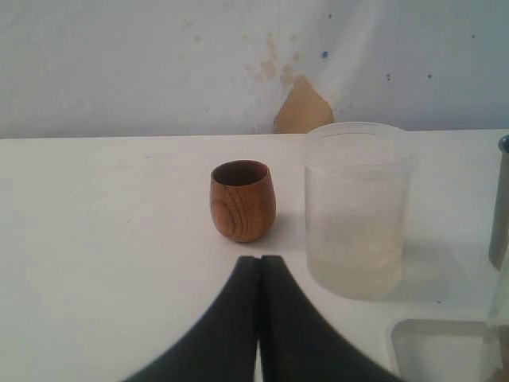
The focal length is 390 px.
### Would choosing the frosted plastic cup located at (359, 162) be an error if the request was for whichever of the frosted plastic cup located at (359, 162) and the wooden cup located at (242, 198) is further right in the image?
no

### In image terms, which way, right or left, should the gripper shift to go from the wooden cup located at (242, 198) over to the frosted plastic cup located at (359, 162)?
right

